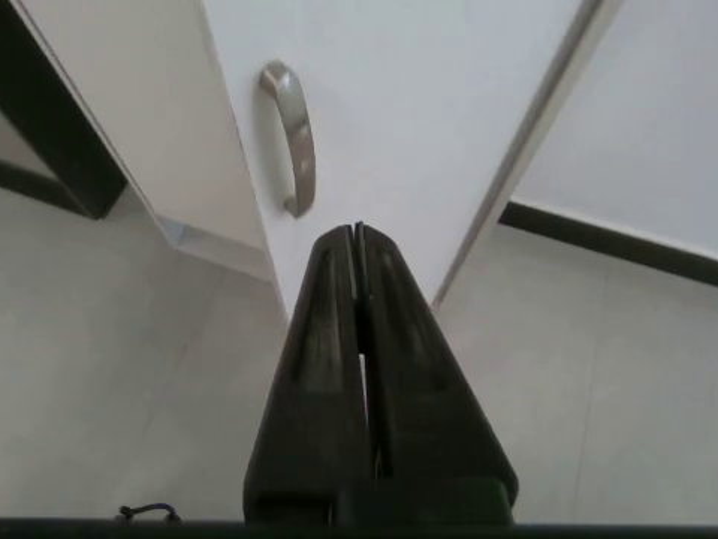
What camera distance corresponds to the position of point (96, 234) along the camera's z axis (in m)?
1.11

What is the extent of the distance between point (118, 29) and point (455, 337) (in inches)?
31.72

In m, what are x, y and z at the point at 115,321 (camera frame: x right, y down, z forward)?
(-0.538, 0.113, 1.034)

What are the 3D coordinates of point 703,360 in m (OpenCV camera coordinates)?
(0.675, 0.178, 1.018)

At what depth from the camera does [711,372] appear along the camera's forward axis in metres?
1.01

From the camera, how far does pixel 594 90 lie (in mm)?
804

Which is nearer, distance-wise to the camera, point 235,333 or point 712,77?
point 712,77

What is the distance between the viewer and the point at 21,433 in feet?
3.11

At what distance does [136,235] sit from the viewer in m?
1.11

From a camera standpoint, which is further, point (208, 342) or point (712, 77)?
point (208, 342)

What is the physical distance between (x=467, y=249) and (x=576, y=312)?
496 millimetres

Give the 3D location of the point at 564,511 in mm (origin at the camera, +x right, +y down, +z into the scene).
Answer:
(362, 429, 899)

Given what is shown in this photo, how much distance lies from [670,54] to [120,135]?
80.5 centimetres

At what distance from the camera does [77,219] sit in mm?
1128

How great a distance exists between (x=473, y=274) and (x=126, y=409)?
78.5 centimetres

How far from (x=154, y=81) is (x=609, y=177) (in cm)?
81.4

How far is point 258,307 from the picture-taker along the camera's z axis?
1044 mm

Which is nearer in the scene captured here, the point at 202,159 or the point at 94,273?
the point at 202,159

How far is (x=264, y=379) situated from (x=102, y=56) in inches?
25.67

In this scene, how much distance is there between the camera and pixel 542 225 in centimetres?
111.9

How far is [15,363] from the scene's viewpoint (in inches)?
39.32
